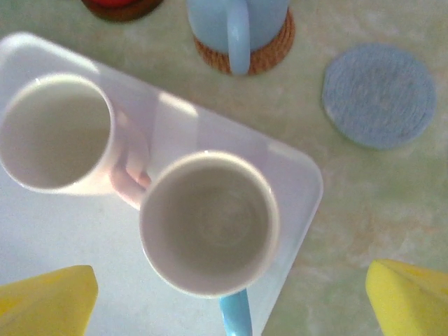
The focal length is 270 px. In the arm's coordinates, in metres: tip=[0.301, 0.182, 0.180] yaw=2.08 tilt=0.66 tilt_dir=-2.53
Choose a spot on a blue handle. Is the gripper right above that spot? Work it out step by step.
Blue handle: at (234, 304)
Where the gripper would land: (241, 253)
Offset right in the image ≈ -0.005 m
Offset up in the image ≈ -0.027 m
Image right, in the arm's axes = (cos(yaw), sin(yaw)) = (cos(2.08), sin(2.08)) = (-0.487, 0.873)
Image up, in the arm's axes = (-sin(yaw), cos(yaw)) = (-0.873, -0.487)
Move = offset right · image right + offset up · image up = -0.005 · (-0.487, 0.873) + (-0.027) · (-0.873, -0.487) = (0.026, 0.009) m
Goal = tip + move = (0.301, 0.182) + (0.026, 0.009) = (0.327, 0.191) m
Distance to move = √(0.026² + 0.009²) = 0.028 m
Lined up (within 0.02 m)? 0.028 ≥ 0.02, so no
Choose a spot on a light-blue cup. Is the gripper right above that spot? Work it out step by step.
Light-blue cup: at (234, 27)
Where the gripper would land: (241, 253)
Offset right in the image ≈ 0.001 m
Offset up in the image ≈ 0.163 m
Image right, in the arm's axes = (cos(yaw), sin(yaw)) = (cos(2.08), sin(2.08)) = (-0.487, 0.873)
Image up, in the arm's axes = (-sin(yaw), cos(yaw)) = (-0.873, -0.487)
Move = offset right · image right + offset up · image up = 0.001 · (-0.487, 0.873) + 0.163 · (-0.873, -0.487) = (-0.143, -0.079) m
Goal = tip + move = (0.301, 0.182) + (-0.143, -0.079) = (0.158, 0.103) m
Distance to move = √((-0.143)² + (-0.079)²) = 0.163 m
Lined up (within 0.02 m)? 0.163 ≥ 0.02, so no
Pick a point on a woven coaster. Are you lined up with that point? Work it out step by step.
Woven coaster: at (267, 57)
Where the gripper would land: (241, 253)
Offset right in the image ≈ 0.030 m
Offset up in the image ≈ 0.187 m
Image right, in the arm's axes = (cos(yaw), sin(yaw)) = (cos(2.08), sin(2.08)) = (-0.487, 0.873)
Image up, in the arm's axes = (-sin(yaw), cos(yaw)) = (-0.873, -0.487)
Move = offset right · image right + offset up · image up = 0.030 · (-0.487, 0.873) + 0.187 · (-0.873, -0.487) = (-0.178, -0.065) m
Goal = tip + move = (0.301, 0.182) + (-0.178, -0.065) = (0.123, 0.117) m
Distance to move = √((-0.178)² + (-0.065)²) = 0.189 m
Lined up (within 0.02 m)? 0.189 ≥ 0.02, so no
